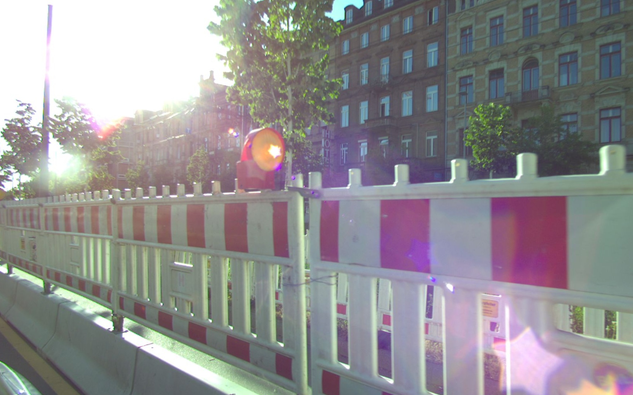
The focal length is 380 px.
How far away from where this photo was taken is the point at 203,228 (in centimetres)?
2431

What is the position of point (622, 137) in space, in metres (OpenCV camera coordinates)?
(18.41, -3.52, 22.36)

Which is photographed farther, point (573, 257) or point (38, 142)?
point (38, 142)

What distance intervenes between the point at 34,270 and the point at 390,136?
2764 cm

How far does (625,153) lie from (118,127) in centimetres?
2669

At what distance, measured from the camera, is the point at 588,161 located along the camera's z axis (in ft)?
64.5

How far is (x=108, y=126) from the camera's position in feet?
41.4

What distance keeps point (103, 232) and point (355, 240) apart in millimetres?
12388

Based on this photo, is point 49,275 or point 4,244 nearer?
point 4,244

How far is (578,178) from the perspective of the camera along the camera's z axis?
19957 millimetres

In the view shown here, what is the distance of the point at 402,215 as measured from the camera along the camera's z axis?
108ft

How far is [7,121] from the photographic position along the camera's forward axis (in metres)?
19.3

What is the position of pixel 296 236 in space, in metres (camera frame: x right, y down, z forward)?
(-0.88, 1.74, 17.48)

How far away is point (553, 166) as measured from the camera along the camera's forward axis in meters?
19.5

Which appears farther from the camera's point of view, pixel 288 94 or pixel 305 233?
pixel 305 233

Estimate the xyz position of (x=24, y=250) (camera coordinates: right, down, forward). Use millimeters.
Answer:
(-3864, 688, 5206)

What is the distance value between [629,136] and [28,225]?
28377 mm

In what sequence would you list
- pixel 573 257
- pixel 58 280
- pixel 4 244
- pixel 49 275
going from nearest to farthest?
pixel 4 244 → pixel 58 280 → pixel 49 275 → pixel 573 257

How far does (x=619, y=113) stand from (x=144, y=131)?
6781cm

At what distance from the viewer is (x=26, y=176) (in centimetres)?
2056

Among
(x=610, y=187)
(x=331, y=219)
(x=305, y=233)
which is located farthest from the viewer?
(x=331, y=219)

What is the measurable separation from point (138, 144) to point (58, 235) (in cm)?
7417

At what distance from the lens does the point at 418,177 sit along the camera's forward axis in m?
27.7
